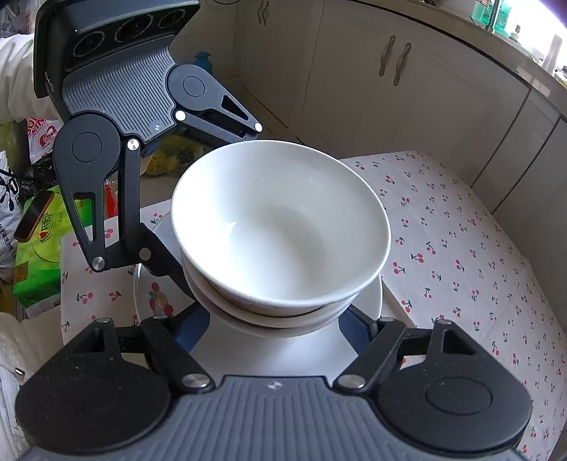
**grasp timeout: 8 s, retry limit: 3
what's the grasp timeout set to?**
The grasp timeout is 8 s.

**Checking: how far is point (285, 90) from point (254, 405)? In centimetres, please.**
129.1

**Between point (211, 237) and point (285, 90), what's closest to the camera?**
point (211, 237)

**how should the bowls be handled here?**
Grip them gently by the rim and keep them level so the stack doesn't slip apart.

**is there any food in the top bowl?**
No, the top bowl is empty.

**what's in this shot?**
A black gripper is holding stacked white bowls above a white plate on a table with a patterned cloth, with light cabinets in the background.

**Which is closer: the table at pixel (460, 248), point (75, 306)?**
point (75, 306)

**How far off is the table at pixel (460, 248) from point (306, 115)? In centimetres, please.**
94.9

